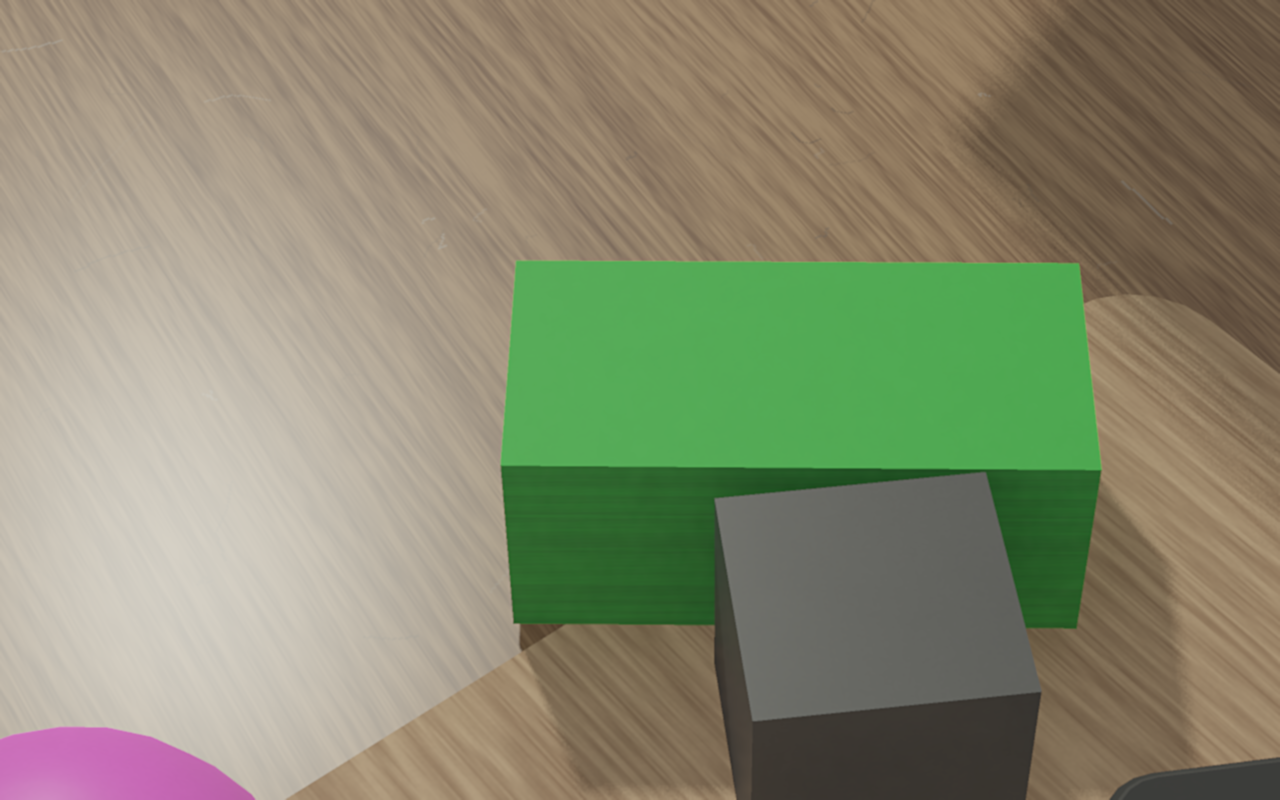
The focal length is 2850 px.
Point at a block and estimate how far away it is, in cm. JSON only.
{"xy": [782, 411], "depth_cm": 43.1}
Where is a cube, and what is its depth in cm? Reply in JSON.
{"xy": [872, 644], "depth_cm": 39.9}
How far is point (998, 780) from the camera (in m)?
0.408
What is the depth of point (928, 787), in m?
0.408
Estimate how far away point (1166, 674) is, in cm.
44.5
